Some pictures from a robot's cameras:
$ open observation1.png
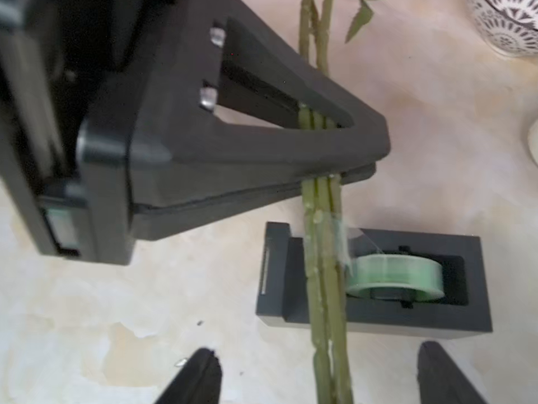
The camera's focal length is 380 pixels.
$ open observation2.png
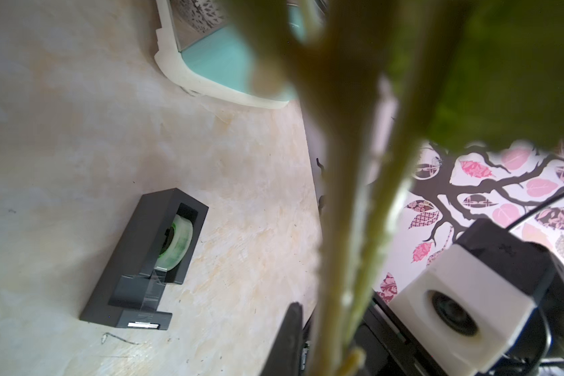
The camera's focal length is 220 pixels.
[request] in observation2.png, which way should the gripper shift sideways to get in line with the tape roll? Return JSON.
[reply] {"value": "left"}
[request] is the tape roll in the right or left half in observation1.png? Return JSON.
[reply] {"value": "right"}
